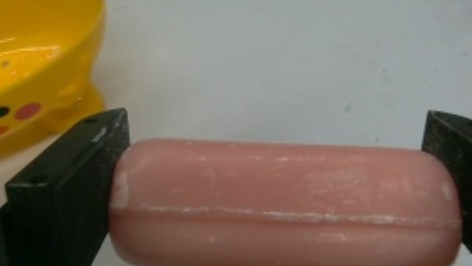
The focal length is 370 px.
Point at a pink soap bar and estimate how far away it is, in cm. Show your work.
Position in the image: (237, 207)
Edges: (111, 202), (459, 216)
Size in the image = √((459 - 111)² + (216 - 202)²) = 348 px
True size ≈ 7.2 cm
Depth = focal length · true size / size in the image = 370 · 7.2 / 348 = 7.7 cm
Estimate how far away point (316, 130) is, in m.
0.187
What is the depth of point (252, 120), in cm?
18.9
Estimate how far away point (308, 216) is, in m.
0.072
